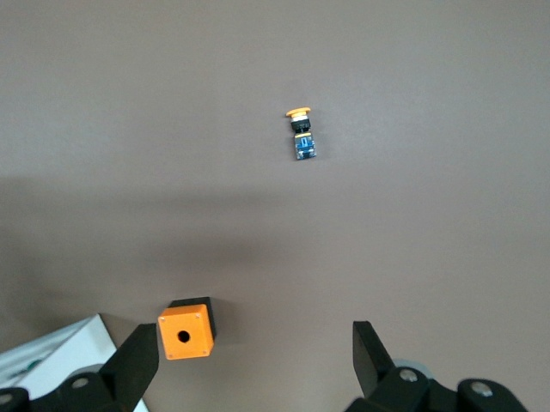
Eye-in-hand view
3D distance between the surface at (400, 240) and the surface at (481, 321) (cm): 20.8
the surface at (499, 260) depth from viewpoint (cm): 56.0
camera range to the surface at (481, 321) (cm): 57.9
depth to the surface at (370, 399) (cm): 9.1
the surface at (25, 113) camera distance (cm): 55.7
